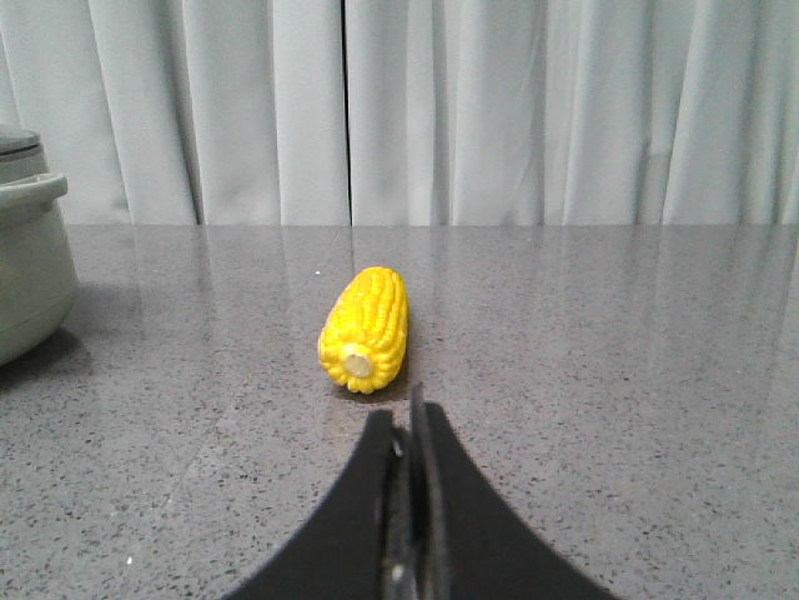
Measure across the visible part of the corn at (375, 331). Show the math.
True size ~ 5.1 cm
Edges: (331, 311), (406, 346)
Apparent size = sqrt((406 - 331)**2 + (346 - 311)**2) = 83 px
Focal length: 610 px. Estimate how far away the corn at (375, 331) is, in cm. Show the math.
Distance = focal length * true size / apparent size = 610 * 5.1 / 83 = 37.5 cm
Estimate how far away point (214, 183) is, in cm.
77.5
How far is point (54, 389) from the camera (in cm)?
37.9
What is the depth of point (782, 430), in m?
0.325
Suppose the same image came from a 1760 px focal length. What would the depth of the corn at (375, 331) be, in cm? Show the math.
Distance = focal length * true size / apparent size = 1760 * 5.1 / 83 = 108.1 cm
